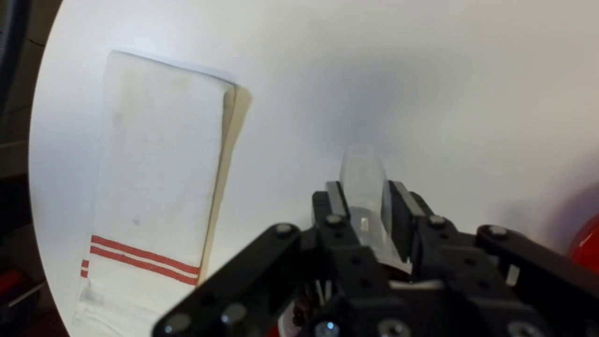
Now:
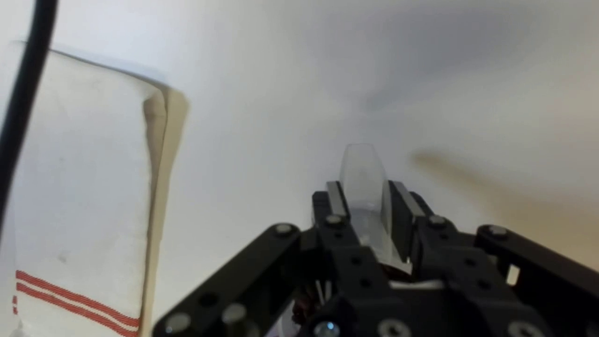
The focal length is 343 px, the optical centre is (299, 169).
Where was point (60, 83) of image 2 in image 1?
[152, 82]
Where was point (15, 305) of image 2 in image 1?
[84, 268]
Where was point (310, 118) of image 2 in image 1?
[340, 104]
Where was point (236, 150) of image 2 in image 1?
[285, 129]
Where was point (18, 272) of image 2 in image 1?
[93, 237]
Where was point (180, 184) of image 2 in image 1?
[241, 156]
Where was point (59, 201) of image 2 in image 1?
[140, 173]
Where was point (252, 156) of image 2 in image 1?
[297, 133]
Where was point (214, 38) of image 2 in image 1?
[273, 50]
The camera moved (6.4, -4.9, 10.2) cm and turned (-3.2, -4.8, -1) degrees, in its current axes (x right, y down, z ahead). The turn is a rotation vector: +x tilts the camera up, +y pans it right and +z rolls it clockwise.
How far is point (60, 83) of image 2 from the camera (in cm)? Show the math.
Match in image 1: (152, 82)
Lens distortion: small
Corrected for the turn = (152, 82) rotated by (3.2, 4.8, 1) degrees = (185, 62)
Parallax in x = 185 - 60 = 125 px
Pixels from centre = 185 - 299 = -114 px
Depth = (focal length * move right - pixels from centre * move ahead) / parallax = (343 * 6.4 - (-114) * 10.2) / 125 = (2195.2 - (-1162.8)) / 125 = 3358 / 125 = 26.9 cm
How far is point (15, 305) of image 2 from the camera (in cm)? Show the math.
Match in image 1: (84, 268)
Lens distortion: small
Corrected for the turn = (84, 268) rotated by (3.2, 4.8, 1) degrees = (123, 240)
Parallax in x = 123 - 15 = 108 px
Pixels from centre = 123 - 299 = -176 px
Depth = (focal length * move right - pixels from centre * move ahead) / parallax = (343 * 6.4 - (-176) * 10.2) / 108 = (2195.2 - (-1795.2)) / 108 = 3990.4 / 108 = 36.9 cm
